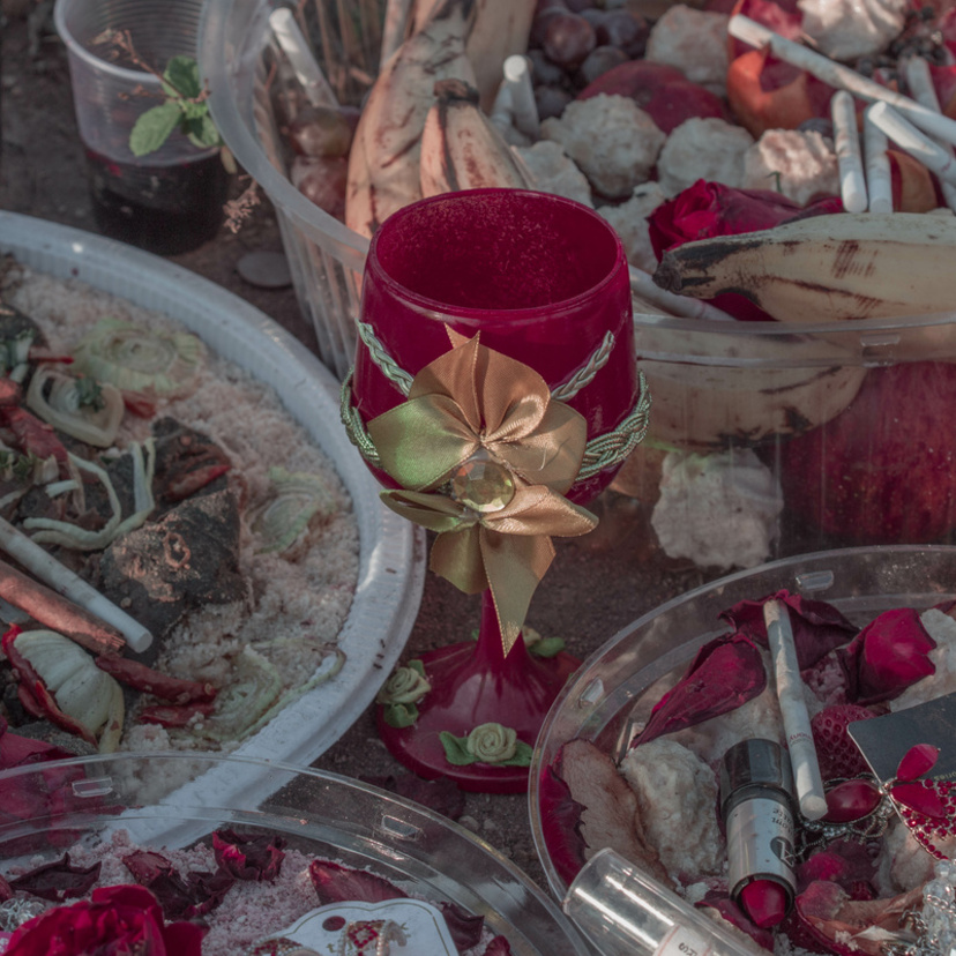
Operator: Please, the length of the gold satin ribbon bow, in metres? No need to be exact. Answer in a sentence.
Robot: It's about 0.08 m long.
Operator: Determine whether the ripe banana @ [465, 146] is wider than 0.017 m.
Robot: yes
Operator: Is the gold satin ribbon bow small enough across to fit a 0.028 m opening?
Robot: no
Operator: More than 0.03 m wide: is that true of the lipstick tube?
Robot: no
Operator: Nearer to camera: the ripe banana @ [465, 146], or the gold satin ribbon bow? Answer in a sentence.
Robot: Pretty sure it's the gold satin ribbon bow.
